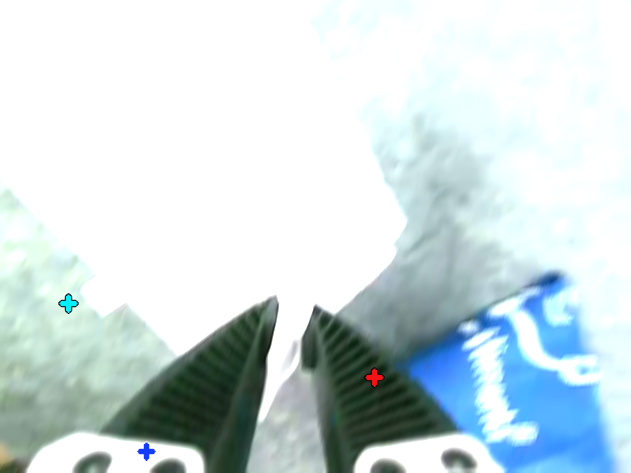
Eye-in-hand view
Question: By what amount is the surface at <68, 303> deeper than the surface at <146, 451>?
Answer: 5 in.

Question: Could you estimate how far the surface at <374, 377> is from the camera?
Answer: Around 4 in.

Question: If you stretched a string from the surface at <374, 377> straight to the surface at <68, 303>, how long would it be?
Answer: About 6 in apart.

